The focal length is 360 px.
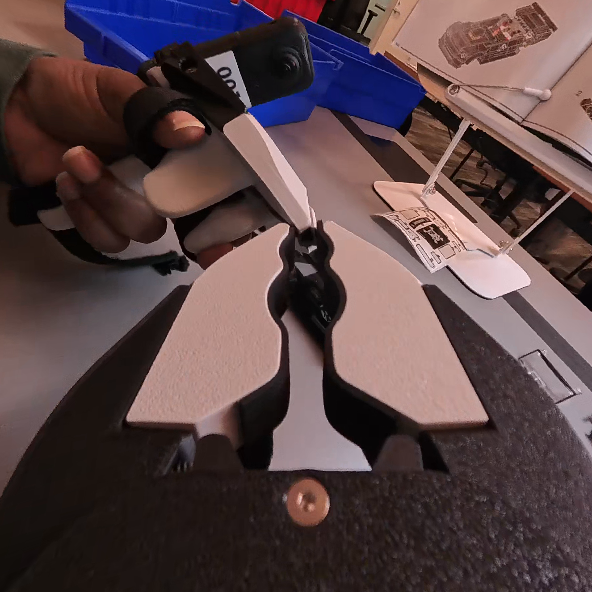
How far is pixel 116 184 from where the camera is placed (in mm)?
173

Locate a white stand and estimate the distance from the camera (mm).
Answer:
(477, 266), 456 mm

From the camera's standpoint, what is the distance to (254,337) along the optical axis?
8.2cm

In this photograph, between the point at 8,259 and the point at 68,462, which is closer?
the point at 68,462

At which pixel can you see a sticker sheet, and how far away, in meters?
(426, 234), 0.434 meters

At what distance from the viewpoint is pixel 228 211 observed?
0.177 meters

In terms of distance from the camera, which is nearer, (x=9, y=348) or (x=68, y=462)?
(x=68, y=462)

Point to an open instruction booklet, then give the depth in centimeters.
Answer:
(552, 81), 33.2 centimeters

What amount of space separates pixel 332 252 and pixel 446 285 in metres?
0.330

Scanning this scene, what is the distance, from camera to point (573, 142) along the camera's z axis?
12.34 inches

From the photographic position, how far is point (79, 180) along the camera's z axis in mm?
166

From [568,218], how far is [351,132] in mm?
1356

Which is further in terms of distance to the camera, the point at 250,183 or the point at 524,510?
the point at 250,183

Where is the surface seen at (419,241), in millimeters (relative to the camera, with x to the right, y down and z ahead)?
(147, -69, 417)

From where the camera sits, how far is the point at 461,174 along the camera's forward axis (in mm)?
3380

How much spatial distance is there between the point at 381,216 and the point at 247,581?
43.6cm

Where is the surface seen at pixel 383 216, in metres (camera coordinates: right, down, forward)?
(0.108, -0.100, 0.425)

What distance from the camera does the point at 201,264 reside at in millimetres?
182

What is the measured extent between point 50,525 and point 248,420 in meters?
0.031

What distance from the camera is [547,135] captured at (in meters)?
0.348
